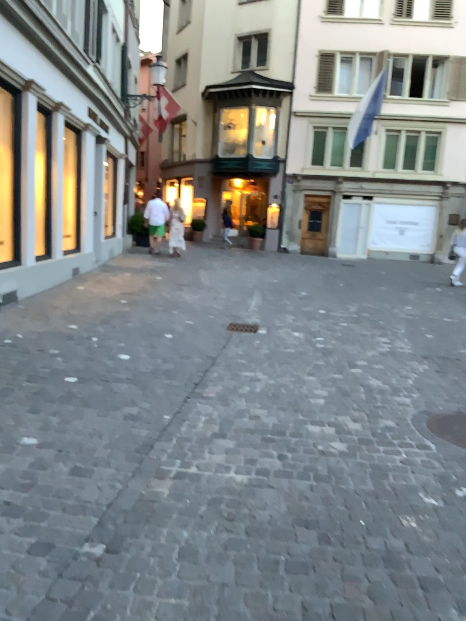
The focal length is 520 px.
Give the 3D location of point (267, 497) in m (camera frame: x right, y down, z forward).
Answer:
(0.16, 0.90, 2.41)

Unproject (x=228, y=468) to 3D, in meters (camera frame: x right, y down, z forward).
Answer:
(-0.02, 0.85, 2.69)

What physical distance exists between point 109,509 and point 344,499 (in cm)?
107

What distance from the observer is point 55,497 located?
232 centimetres

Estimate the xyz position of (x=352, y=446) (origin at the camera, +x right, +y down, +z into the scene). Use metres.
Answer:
(0.69, 0.82, 3.01)

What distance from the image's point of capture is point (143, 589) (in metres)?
1.78

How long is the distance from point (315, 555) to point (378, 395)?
2.06 meters

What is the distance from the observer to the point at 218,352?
15.9 feet

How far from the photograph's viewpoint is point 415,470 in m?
2.75

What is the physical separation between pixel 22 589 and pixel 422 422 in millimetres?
2577

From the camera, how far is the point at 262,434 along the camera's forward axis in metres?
3.13

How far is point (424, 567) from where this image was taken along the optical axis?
1964mm

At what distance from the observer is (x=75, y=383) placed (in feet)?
12.6

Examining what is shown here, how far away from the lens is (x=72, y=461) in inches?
104

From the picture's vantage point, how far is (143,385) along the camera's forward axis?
154 inches

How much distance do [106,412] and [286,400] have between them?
1.25 m

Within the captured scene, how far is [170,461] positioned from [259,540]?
81cm
